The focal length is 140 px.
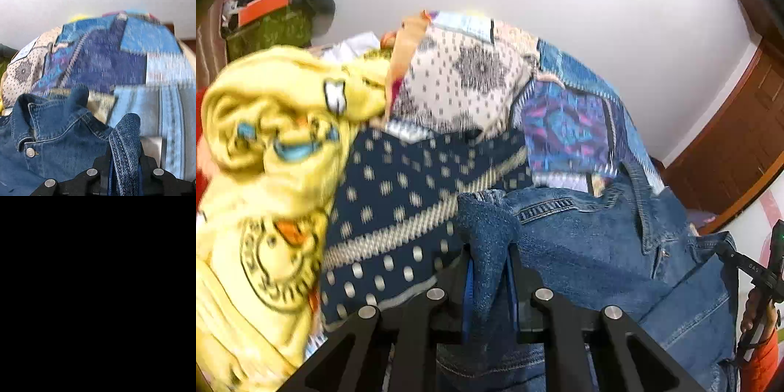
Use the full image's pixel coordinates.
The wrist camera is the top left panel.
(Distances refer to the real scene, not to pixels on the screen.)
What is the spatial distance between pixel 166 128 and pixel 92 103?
14.3 cm

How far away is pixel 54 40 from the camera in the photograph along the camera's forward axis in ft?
1.764

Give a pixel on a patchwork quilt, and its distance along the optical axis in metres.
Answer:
(127, 59), 0.371 metres

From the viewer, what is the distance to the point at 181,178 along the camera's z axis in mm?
124

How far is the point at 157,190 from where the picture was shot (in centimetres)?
5.4

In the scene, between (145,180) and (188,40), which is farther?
(188,40)

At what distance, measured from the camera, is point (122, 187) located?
73 mm

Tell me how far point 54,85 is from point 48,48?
10.27 inches

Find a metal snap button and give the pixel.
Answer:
[30,152]

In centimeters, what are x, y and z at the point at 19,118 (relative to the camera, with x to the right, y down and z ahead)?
(-16.4, 3.6, 24.3)

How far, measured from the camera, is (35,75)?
1.608 ft

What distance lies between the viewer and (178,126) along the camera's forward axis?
0.574ft

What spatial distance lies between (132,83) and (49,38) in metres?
0.464

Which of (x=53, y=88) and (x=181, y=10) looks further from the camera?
(x=181, y=10)

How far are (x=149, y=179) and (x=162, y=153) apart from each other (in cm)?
11.6

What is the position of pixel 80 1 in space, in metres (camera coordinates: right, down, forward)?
(-0.203, -0.884, 1.009)

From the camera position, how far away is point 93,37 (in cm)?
41.3

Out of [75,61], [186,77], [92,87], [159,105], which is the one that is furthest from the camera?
[75,61]

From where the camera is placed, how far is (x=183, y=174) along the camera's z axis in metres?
0.127
